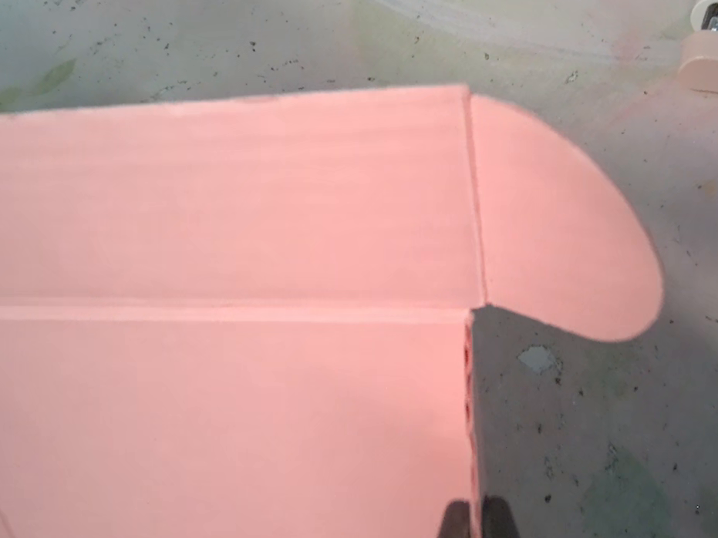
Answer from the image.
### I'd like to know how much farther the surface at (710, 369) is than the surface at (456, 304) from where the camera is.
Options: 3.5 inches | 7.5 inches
3.5 inches

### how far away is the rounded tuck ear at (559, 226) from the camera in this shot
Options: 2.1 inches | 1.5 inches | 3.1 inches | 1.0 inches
3.1 inches

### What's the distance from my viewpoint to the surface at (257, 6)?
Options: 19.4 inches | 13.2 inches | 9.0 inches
13.2 inches

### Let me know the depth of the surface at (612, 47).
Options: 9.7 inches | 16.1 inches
9.7 inches

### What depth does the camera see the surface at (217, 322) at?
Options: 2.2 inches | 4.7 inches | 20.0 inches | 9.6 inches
4.7 inches

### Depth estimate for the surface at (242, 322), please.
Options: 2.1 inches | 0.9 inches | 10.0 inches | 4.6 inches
4.6 inches

